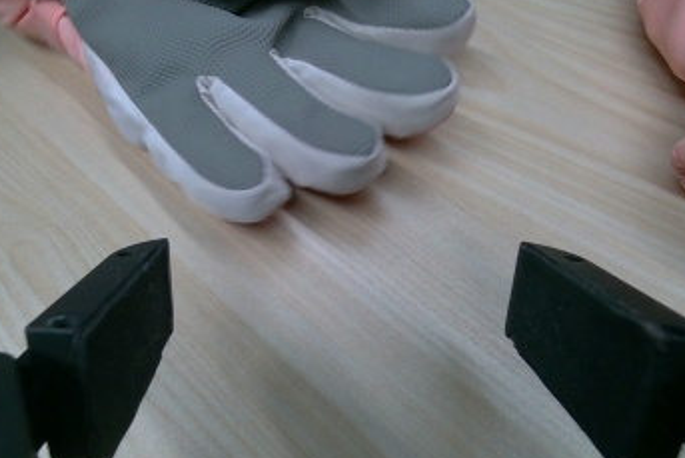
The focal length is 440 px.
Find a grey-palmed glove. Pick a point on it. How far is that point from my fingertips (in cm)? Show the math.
Where the fingertips would meet: pixel (331, 255), depth ≈ 11.2 cm
Grey-palmed glove: pixel (248, 83), depth ≈ 14.3 cm
Ahead = object depth - fingertip depth = 14.3 - 11.2 = 3.1 cm
Right of the fingertips ≈ -2.5 cm
Down from the fingertips ≈ -5.5 cm
Straight-line distance = √(ahead² + right² + down²) = √(3.1² + (-2.5)² + (-5.5)²) = 6.8 cm
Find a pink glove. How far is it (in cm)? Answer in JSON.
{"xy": [682, 13], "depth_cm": 14.8}
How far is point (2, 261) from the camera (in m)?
0.152
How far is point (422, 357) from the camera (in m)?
0.121
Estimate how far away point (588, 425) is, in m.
0.073
